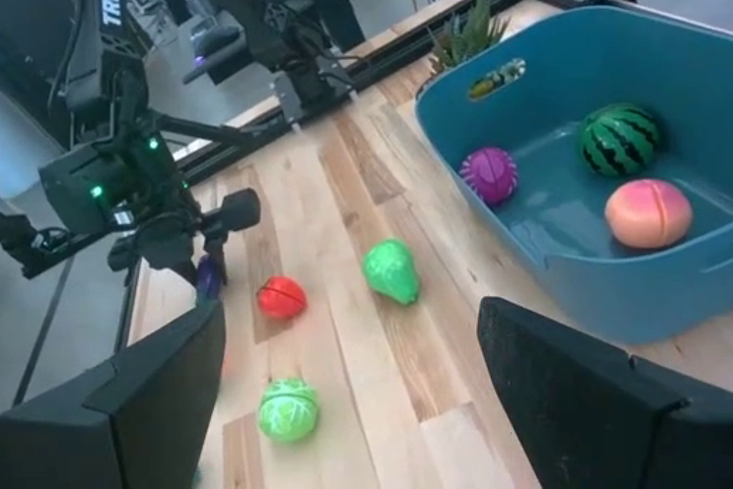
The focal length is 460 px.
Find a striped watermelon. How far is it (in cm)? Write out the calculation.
Position in the image: (621, 132)
Opposite edges: (604, 108), (636, 171)
Apparent span = √((636 - 604)² + (171 - 108)²) = 71 px
Real span ≈ 6.0 cm
Distance = focal length · real span / apparent span = 460 · 6.0 / 71 = 38.9 cm
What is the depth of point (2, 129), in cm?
372.8
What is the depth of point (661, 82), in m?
0.370
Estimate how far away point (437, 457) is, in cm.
32.4
